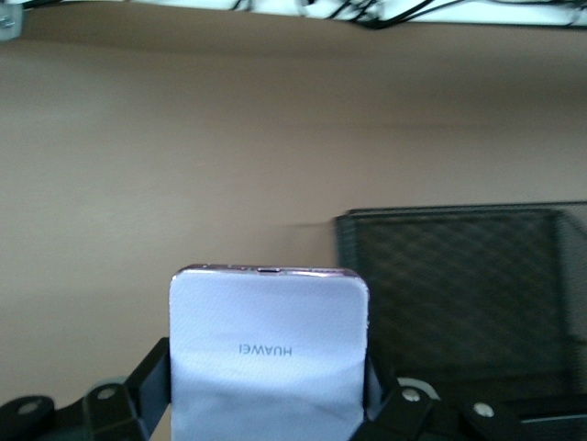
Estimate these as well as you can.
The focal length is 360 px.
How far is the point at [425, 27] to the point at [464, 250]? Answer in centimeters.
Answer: approx. 24.6 centimeters
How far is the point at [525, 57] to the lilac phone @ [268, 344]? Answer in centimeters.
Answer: approx. 43.8 centimeters
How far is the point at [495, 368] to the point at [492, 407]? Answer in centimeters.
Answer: approx. 31.4 centimeters
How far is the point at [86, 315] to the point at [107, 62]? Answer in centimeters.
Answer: approx. 25.0 centimeters
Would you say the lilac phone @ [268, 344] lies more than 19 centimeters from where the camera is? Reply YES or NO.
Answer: NO
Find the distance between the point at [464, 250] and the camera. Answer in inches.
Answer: approx. 14.4 inches
